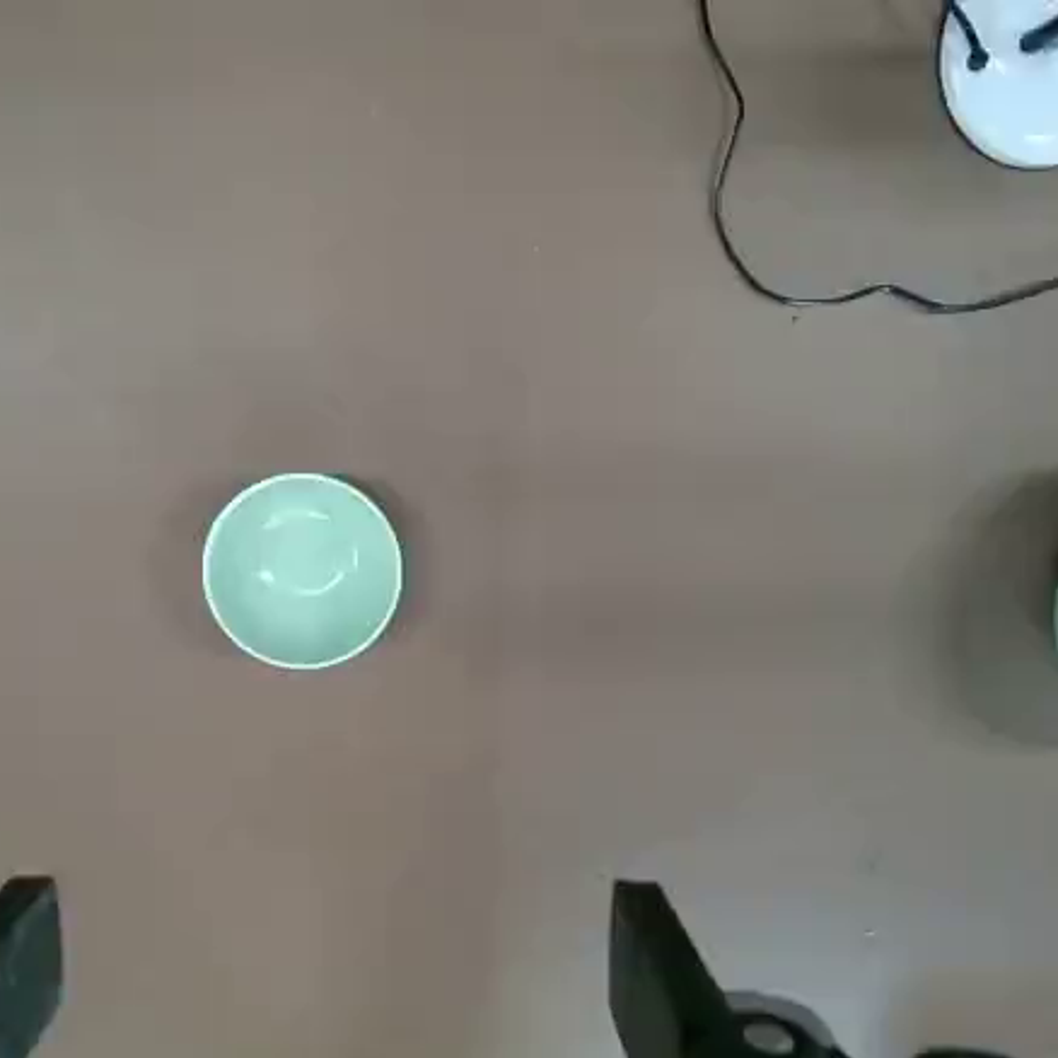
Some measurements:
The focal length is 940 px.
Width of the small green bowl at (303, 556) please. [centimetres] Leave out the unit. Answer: 12.2
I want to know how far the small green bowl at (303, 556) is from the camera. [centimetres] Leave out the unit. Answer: 59.8
